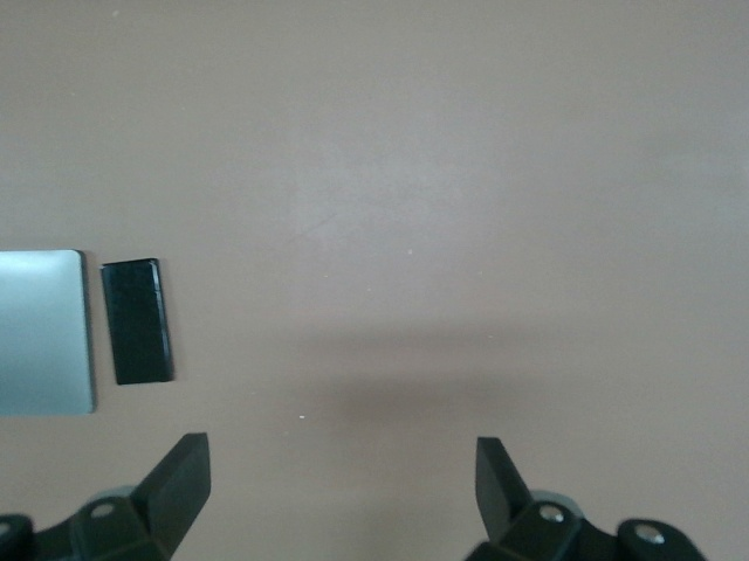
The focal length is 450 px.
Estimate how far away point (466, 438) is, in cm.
57.4
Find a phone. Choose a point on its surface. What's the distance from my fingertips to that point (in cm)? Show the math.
Where the fingertips would meet: pixel (347, 447), depth ≈ 16.4 cm
Phone: pixel (134, 297), depth ≈ 56.8 cm
Ahead = object depth - fingertip depth = 56.8 - 16.4 = 40.4 cm
Right of the fingertips ≈ -29.6 cm
Down from the fingertips ≈ -4.1 cm
Straight-line distance = √(ahead² + right² + down²) = √(40.4² + (-29.6)² + (-4.1)²) = 50.3 cm
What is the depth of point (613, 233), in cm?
55.1
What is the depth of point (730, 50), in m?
0.531
